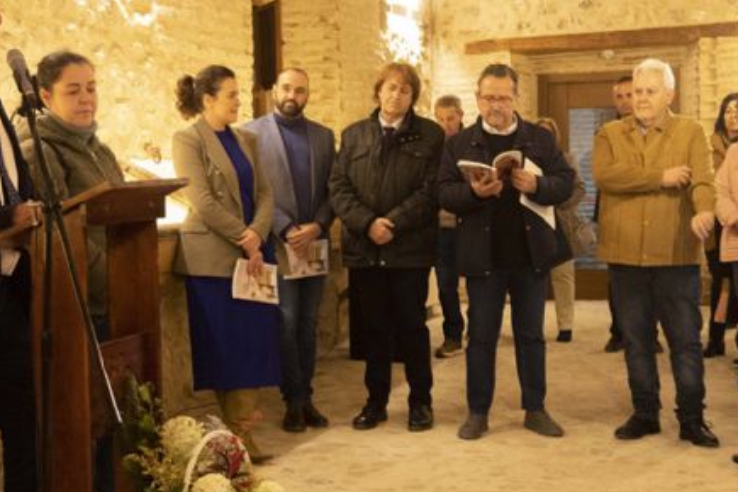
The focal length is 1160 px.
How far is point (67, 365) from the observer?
2.65 m

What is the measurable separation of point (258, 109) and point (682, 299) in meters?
4.71

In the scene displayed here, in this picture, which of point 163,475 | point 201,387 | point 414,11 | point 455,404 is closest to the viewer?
point 163,475

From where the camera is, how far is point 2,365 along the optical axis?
286cm

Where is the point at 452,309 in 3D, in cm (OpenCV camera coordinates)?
(51, 39, 720)

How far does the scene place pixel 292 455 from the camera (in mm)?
4676

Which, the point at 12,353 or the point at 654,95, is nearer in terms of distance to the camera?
the point at 12,353

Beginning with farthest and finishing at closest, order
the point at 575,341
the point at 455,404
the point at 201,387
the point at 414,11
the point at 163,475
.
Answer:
the point at 414,11 > the point at 575,341 > the point at 455,404 > the point at 201,387 > the point at 163,475

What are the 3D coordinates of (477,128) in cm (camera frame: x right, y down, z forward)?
(44, -48, 480)

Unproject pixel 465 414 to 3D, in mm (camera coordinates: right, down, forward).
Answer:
(444, 777, 5378)

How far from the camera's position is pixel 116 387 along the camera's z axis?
2.80m

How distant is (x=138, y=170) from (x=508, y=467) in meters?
1.97

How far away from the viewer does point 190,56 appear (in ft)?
19.7

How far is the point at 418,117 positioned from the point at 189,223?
1108 millimetres

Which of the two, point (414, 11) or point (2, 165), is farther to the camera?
point (414, 11)

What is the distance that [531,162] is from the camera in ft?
15.6

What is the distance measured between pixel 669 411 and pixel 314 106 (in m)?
3.44

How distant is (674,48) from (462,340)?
12.8 feet

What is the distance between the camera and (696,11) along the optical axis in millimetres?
9708

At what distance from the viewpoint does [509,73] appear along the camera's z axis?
4.75m

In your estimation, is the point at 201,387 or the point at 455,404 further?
the point at 455,404

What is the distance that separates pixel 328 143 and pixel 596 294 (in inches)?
196

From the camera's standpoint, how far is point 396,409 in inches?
215
